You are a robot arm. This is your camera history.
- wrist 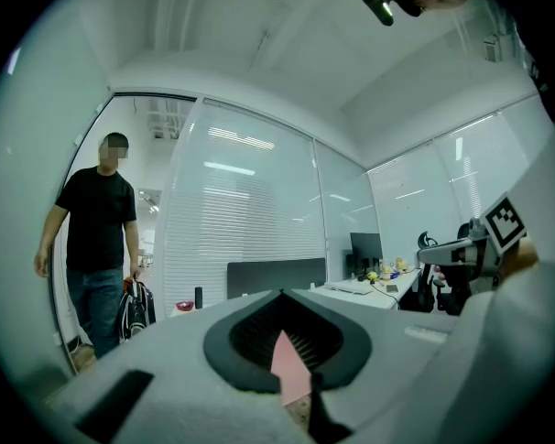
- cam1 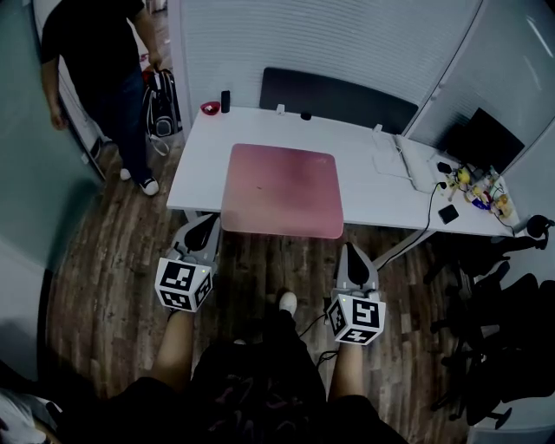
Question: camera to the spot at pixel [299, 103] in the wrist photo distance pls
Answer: 152.6 centimetres.

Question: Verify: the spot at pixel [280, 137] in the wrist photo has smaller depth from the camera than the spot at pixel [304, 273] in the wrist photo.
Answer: No.

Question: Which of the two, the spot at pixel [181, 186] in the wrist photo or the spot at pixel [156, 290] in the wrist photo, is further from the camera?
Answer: The spot at pixel [181, 186] in the wrist photo.

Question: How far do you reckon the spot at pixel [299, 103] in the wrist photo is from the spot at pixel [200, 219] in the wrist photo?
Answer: 192.9 centimetres.

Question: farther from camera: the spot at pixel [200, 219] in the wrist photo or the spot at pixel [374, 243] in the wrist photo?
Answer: The spot at pixel [374, 243] in the wrist photo.

